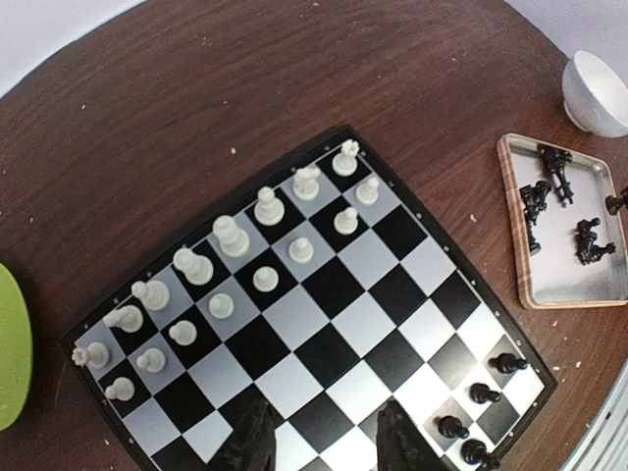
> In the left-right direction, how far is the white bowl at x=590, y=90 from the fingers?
Right by 29.0 cm.
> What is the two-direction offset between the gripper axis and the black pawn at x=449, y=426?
Right by 8.4 cm, down by 10.3 cm.
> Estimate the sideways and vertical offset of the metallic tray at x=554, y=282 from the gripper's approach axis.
Right by 21.1 cm, down by 4.9 cm.
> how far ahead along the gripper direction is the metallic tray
15.6 cm.
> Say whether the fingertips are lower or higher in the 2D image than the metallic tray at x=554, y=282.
Lower.
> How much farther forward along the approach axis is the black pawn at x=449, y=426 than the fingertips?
6.1 cm.
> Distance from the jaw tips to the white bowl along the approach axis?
24.1 cm.
